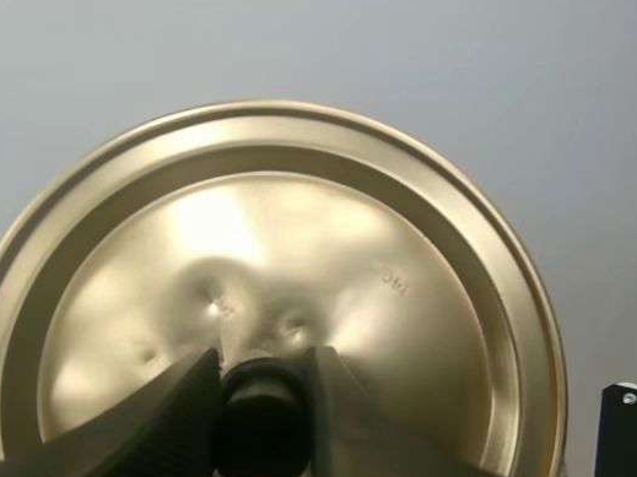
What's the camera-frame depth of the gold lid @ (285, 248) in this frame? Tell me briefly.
Looks like 0.149 meters.
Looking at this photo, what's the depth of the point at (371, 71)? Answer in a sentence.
It's roughly 0.372 meters from the lens.
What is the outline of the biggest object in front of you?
Round
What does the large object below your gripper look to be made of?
Shiny, dented metal
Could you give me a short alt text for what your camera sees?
A dented, gold-coloured round metal object on a plain grey surface, seen from above with a dark gripper over it.
